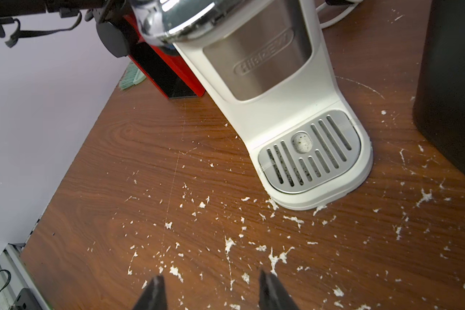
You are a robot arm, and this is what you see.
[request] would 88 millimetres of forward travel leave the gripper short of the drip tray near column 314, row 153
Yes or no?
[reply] yes
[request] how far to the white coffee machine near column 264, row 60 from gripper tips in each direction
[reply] right: 45 millimetres, up: 63 millimetres, forward: 131 millimetres
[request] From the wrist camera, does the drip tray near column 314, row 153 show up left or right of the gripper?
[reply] right
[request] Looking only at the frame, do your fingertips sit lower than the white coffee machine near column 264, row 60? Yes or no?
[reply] yes
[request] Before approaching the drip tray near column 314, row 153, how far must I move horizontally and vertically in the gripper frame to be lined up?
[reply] right: 115 millimetres, down: 27 millimetres
